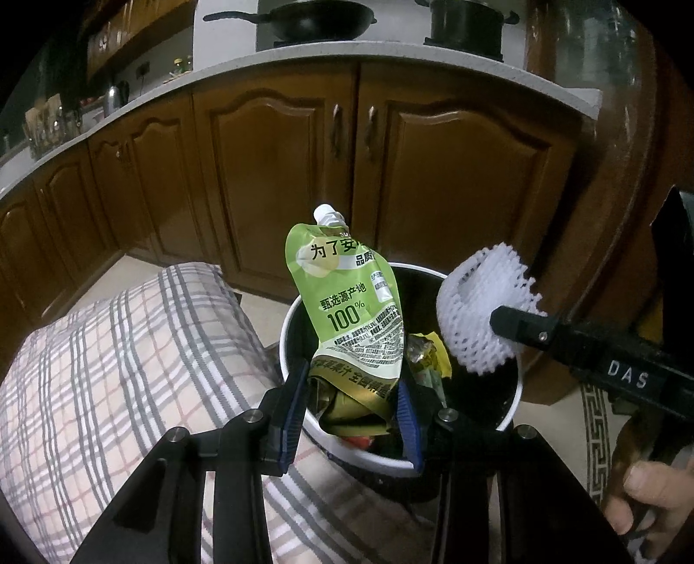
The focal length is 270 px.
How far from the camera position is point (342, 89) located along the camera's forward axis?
15.57 inches

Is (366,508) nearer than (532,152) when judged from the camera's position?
Yes

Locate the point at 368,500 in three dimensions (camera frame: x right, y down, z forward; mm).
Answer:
(9, 113, 123)

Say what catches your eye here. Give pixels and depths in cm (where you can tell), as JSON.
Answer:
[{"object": "wok", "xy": [312, 19]}, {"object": "patterned rug", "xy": [594, 411]}, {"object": "dark wooden post", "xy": [615, 173]}, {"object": "round white-rimmed trash bin", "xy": [286, 347], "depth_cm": 17.6}, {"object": "pot", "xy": [466, 19]}, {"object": "plaid-covered cushion", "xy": [108, 382]}]

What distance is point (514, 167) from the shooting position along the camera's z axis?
413 millimetres

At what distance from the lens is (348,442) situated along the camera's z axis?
13.7cm

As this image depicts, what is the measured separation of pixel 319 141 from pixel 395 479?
1.844 ft

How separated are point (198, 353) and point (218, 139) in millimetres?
594

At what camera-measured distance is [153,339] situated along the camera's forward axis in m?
0.190

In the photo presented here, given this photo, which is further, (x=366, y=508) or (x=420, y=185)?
(x=420, y=185)

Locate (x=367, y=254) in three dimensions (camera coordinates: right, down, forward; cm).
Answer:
(0.7, -2.0, 11.8)

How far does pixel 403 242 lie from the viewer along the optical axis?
0.604m

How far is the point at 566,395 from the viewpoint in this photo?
69.5 centimetres

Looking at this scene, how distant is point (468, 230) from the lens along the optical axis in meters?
0.535

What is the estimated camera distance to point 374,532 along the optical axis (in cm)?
10.6

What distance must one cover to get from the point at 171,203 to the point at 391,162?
712mm

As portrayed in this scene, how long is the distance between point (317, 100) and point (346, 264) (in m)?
0.487

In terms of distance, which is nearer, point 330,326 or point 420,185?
point 330,326
